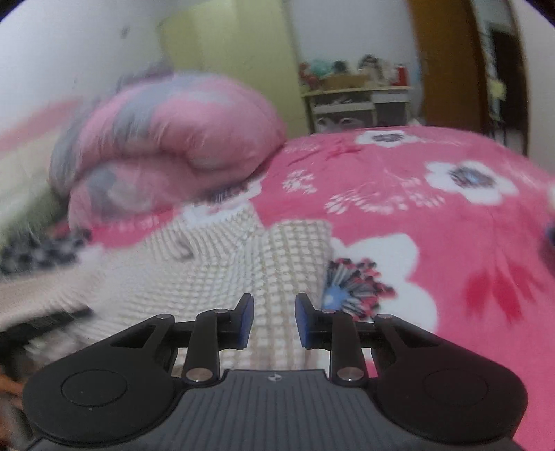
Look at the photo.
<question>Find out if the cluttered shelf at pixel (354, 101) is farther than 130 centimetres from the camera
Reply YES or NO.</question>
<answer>YES</answer>
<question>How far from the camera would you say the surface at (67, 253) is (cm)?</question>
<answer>48.2 centimetres</answer>
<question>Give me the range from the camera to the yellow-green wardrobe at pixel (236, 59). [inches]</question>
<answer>63.3 inches</answer>
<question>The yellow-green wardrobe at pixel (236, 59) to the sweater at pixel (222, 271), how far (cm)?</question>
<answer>191.5 centimetres</answer>
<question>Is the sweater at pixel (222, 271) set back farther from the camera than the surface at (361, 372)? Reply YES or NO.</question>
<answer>YES</answer>
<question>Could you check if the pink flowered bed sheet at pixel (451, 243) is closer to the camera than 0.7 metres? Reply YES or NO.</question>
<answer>YES</answer>
